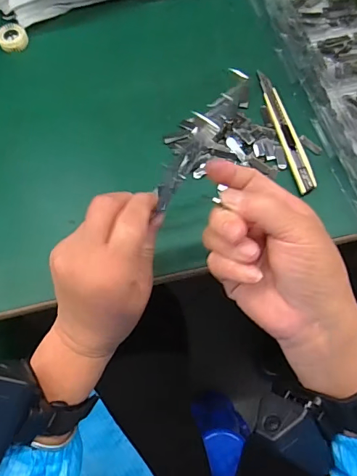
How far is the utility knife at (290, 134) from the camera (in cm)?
43.9
